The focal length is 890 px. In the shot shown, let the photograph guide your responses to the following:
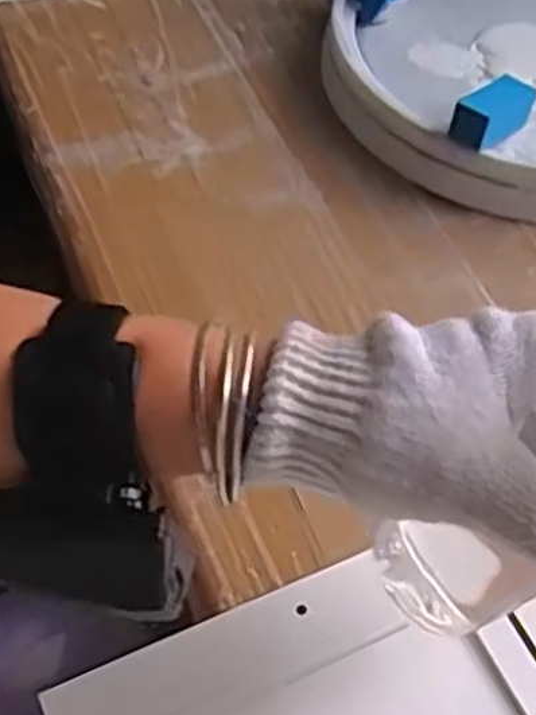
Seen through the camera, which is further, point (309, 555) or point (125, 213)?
point (125, 213)

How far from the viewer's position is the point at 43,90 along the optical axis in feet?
2.07

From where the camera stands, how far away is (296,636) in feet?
1.23

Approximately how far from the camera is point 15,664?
1.543 feet

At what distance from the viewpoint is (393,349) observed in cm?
26.2

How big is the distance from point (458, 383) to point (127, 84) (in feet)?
1.49

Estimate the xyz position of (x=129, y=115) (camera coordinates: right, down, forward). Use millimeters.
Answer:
(-88, -157, 622)

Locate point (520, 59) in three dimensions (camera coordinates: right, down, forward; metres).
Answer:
(0.180, -0.207, 0.636)

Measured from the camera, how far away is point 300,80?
643 mm

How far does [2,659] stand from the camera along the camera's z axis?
47.4 cm

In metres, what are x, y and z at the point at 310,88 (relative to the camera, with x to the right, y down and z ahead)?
(0.032, -0.183, 0.637)

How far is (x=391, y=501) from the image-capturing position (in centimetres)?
25.3

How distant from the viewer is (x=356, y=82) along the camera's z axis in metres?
0.59

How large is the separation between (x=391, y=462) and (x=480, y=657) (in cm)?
17.0

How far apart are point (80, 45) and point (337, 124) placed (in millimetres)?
190

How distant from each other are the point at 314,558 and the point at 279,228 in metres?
0.23

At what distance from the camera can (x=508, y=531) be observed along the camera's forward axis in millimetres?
238

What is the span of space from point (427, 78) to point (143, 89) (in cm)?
19.3

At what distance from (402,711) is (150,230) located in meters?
0.32
